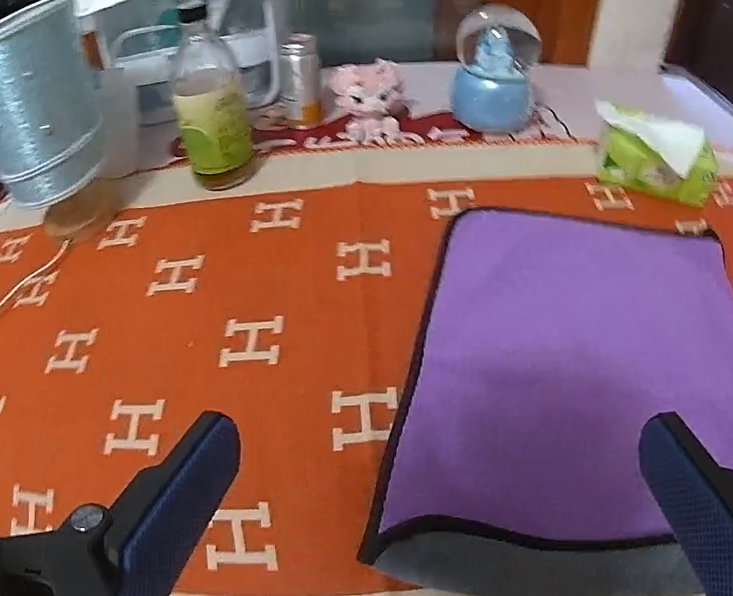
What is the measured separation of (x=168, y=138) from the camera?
0.590 m

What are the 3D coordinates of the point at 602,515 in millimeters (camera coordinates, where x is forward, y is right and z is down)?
(255, 144, 140)

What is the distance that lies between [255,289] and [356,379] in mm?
125

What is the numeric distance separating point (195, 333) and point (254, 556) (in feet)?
0.604

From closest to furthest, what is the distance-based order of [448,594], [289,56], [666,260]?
[448,594]
[666,260]
[289,56]

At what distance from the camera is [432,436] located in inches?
11.99

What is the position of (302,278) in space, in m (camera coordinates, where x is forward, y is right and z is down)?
(0.409, -0.055, -0.017)

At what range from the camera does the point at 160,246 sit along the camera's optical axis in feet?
1.464

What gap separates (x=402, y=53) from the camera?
75.8 cm

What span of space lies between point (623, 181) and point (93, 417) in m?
0.560

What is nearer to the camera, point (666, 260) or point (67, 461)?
point (67, 461)

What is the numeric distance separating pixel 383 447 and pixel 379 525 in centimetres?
5.5

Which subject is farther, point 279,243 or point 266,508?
point 279,243

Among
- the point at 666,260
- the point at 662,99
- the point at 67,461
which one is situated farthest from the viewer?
the point at 662,99

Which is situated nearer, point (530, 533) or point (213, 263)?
point (530, 533)

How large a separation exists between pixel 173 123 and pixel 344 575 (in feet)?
2.003

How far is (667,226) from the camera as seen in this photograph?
1.403 feet

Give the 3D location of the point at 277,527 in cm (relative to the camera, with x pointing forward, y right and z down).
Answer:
(27.4, -5.9, 14.2)

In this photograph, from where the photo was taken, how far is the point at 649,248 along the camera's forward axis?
1.316 feet

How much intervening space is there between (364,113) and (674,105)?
51.5cm

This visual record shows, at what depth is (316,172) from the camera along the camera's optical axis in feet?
1.666

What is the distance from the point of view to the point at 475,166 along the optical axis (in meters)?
0.503

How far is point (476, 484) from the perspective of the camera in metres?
0.280
